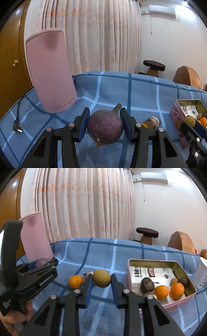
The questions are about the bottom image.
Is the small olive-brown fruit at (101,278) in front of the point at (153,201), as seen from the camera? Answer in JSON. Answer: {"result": true}
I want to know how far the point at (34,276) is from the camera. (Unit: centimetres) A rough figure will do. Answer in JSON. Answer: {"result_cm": 8}
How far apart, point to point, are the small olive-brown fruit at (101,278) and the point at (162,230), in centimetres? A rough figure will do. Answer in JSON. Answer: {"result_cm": 253}
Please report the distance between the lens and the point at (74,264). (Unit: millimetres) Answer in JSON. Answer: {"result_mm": 283}
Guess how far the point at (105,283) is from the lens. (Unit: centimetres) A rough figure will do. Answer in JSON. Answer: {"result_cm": 11}
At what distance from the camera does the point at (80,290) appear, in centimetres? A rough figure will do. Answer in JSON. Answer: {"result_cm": 8}
